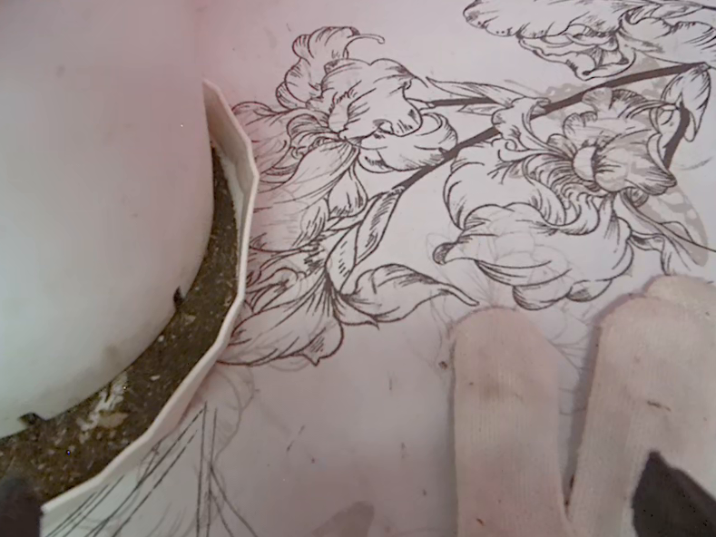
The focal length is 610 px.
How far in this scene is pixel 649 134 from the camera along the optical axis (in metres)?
0.23

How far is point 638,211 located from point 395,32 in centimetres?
11.6

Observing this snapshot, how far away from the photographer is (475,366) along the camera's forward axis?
0.18m

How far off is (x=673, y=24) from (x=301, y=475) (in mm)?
232

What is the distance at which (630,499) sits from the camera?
167 millimetres

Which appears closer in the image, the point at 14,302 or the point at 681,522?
the point at 681,522

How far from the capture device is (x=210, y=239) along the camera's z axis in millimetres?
193

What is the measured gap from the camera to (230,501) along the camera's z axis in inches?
6.60

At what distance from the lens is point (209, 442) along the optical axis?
0.17m

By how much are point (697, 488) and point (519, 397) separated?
8.5cm

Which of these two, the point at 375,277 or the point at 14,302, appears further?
the point at 375,277

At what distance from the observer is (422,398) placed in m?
0.18

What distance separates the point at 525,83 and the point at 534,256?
7.5 centimetres

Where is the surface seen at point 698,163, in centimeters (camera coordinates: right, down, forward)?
(12.5, -3.7, 22.6)

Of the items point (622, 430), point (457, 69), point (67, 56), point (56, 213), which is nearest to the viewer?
point (67, 56)

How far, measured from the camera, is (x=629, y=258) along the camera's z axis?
206 mm

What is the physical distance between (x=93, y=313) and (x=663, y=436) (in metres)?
0.15

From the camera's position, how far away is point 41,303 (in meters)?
0.13

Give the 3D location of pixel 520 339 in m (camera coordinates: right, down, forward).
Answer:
(0.047, 0.018, 0.187)

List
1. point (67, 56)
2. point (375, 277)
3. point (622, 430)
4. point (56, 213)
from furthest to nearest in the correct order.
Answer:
point (375, 277), point (622, 430), point (56, 213), point (67, 56)

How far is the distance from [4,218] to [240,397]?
89mm

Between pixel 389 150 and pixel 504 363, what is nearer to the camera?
pixel 504 363

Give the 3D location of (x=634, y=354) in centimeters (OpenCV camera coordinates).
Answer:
(7.9, 2.1, 18.5)
